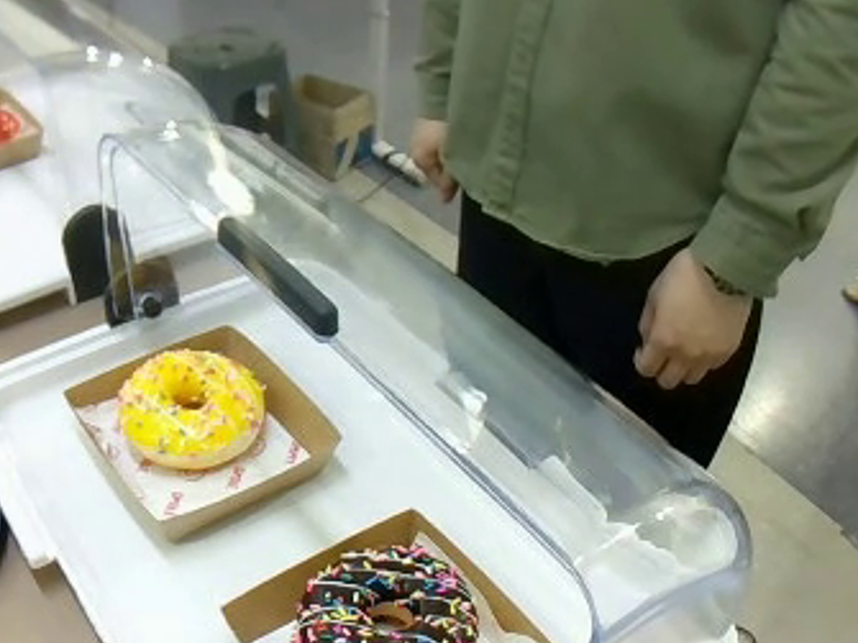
<question>Suppose the yellow donut at pixel x=190, y=408 is pushed on its left side, camera view. Does it slide toward the multicoloured-sprinkle donut at pixel x=390, y=616? Format: JSON</question>
<answer>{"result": "yes"}</answer>
<question>If the photo were cut along a vertical line running between the yellow donut at pixel x=190, y=408 and the multicoloured-sprinkle donut at pixel x=390, y=616, which piece would hold the multicoloured-sprinkle donut at pixel x=390, y=616, the left or right one? Format: JSON</question>
<answer>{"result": "right"}</answer>
<question>If the photo were flipped upside down, which of the multicoloured-sprinkle donut at pixel x=390, y=616 or the yellow donut at pixel x=190, y=408 would end up nearer the top edge? Format: JSON</question>
<answer>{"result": "the multicoloured-sprinkle donut"}</answer>
